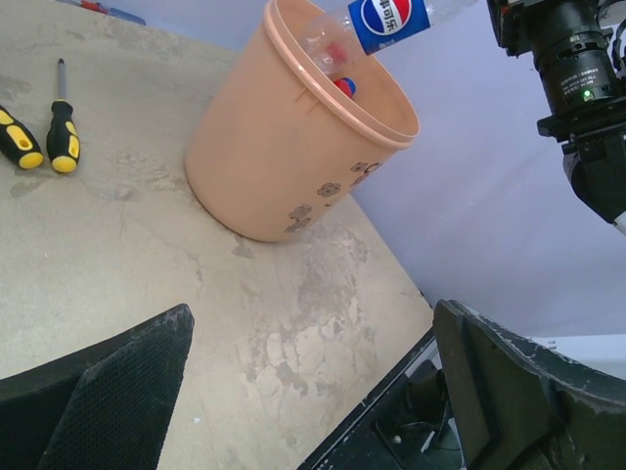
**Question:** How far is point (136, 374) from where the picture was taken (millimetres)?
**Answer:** 102 millimetres

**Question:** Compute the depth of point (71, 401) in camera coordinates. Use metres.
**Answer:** 0.077 metres

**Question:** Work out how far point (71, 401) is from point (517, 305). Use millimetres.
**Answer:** 811 millimetres

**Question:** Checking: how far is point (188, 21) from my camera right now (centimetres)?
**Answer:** 82.2 centimetres

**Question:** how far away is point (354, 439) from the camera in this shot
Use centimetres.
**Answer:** 49.0 centimetres

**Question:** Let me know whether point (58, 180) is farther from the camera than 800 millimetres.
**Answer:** no

